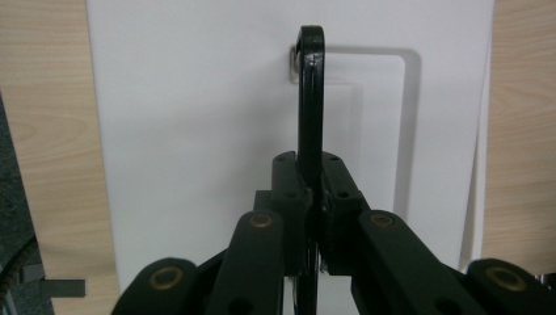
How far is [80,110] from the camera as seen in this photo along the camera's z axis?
285 mm

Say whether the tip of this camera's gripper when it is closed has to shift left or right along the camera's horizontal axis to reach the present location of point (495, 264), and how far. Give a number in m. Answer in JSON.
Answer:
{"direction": "right", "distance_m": 0.037}

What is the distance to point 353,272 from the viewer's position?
0.266ft

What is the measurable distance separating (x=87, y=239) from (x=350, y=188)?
337 millimetres

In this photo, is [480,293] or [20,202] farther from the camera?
[20,202]

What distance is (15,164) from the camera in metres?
0.901

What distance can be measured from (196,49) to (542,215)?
489 mm

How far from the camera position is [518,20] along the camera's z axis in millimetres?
326

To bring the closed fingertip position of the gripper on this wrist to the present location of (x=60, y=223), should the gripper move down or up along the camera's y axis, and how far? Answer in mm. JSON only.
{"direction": "down", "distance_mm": 64}

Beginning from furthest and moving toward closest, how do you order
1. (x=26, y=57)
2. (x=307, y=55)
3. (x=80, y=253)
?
1. (x=80, y=253)
2. (x=26, y=57)
3. (x=307, y=55)

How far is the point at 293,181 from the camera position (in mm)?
88

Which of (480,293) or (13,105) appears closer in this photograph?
(480,293)

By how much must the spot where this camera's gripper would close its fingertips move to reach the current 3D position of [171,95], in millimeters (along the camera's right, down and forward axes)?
(-65, -40, 34)

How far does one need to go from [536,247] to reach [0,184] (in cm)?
135.1

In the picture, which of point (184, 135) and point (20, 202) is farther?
point (20, 202)

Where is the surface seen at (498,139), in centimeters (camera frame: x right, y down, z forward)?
(27.7, -2.3, 35.4)

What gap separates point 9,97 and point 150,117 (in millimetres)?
228

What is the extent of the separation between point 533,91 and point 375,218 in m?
0.408

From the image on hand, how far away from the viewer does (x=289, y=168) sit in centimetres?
9.8

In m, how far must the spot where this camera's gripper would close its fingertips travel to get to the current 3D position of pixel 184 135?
0.078

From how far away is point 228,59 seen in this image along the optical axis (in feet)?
0.475

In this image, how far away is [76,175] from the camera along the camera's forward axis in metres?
0.297

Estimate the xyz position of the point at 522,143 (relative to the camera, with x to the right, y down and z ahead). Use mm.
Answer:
(312, -18, 360)

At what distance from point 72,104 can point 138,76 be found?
0.197 metres

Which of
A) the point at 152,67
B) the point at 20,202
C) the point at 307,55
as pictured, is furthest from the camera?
the point at 20,202

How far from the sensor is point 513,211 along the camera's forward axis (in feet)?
1.243

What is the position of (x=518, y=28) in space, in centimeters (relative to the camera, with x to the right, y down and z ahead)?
(27.9, -15.0, 32.8)
